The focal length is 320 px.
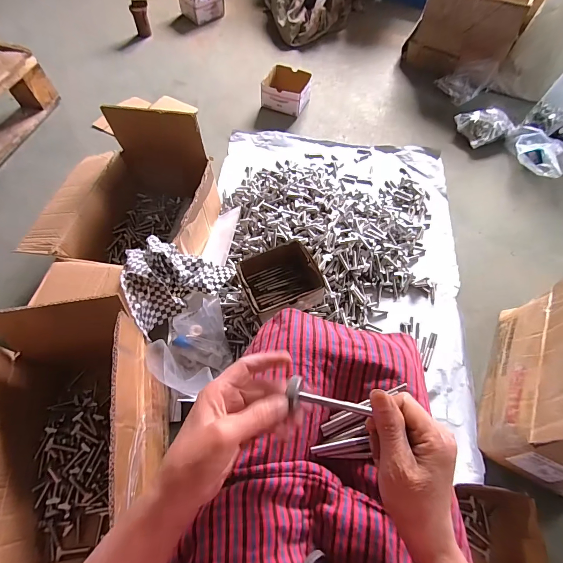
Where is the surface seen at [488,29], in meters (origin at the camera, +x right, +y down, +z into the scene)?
(0.750, -0.911, 1.163)

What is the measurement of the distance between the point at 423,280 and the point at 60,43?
1744 mm

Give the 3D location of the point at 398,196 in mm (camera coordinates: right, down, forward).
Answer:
(366, -265, 1004)

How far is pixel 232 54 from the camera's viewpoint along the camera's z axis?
136.9cm

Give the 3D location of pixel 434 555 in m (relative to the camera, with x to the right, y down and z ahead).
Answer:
(0.111, 0.199, 0.233)

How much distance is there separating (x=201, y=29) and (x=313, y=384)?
1.743 metres

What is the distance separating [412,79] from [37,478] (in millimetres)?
1770

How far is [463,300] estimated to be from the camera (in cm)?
87.7

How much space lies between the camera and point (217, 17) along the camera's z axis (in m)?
1.486

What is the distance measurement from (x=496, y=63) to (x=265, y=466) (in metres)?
1.588

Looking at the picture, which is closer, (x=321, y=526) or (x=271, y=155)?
(x=321, y=526)

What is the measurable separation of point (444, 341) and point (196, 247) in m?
0.654

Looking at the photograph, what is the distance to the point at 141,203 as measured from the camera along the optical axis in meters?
0.913

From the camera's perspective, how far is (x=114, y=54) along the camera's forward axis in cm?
134.6

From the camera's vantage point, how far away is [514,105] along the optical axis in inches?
51.16

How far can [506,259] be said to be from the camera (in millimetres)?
921

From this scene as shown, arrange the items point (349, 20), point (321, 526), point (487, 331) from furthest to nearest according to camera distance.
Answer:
point (349, 20), point (487, 331), point (321, 526)

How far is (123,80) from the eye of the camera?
1.257 m

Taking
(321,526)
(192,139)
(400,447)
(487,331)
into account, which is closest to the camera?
(400,447)

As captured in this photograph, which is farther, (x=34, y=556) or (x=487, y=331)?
(x=487, y=331)

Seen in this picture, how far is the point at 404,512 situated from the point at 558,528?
0.622 metres

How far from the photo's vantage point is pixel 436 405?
0.715 m

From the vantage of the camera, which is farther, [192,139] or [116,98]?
[116,98]
